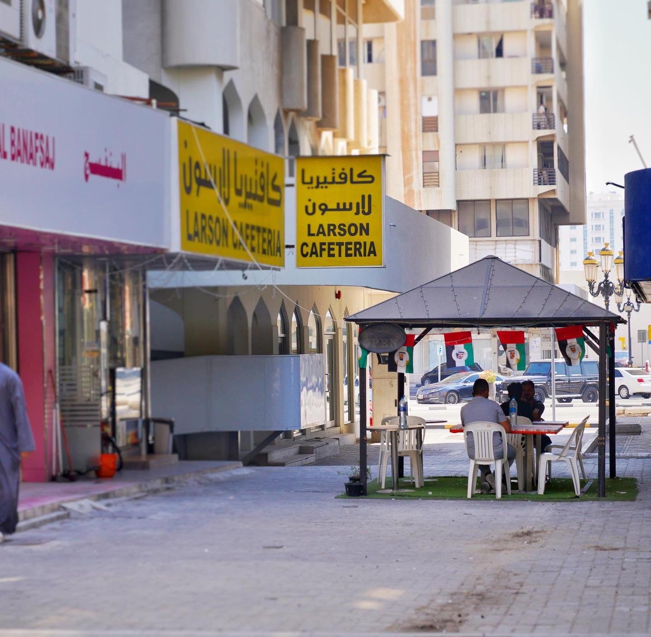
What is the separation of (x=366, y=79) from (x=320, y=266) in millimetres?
45062

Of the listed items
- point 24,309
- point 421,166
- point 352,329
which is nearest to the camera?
point 24,309

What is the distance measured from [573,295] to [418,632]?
8705 mm

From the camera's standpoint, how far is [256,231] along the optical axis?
16.6 m

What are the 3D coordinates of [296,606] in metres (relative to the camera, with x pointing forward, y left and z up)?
(8.17, 0.19, -1.89)

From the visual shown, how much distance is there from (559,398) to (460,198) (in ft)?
66.2

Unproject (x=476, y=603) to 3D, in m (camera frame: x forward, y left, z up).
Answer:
(8.32, -1.01, -1.90)

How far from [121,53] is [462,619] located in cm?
1182

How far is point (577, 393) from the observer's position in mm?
45562

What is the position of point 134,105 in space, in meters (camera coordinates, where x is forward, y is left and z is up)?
(13.77, 2.11, 2.36)

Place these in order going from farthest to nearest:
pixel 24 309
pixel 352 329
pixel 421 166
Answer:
pixel 421 166 → pixel 352 329 → pixel 24 309

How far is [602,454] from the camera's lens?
15.1 meters

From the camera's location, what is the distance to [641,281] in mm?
15156

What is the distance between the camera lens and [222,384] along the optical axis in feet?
65.4

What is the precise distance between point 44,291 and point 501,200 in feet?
166

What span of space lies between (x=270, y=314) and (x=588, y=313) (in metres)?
8.52

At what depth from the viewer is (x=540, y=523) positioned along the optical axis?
496 inches

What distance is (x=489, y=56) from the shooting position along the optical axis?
6406 centimetres

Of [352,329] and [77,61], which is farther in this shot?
[352,329]

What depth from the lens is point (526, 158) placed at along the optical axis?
6356 centimetres

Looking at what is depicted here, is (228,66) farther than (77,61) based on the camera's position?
Yes

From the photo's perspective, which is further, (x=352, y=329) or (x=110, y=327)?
(x=352, y=329)

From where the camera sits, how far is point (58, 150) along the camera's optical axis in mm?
12375
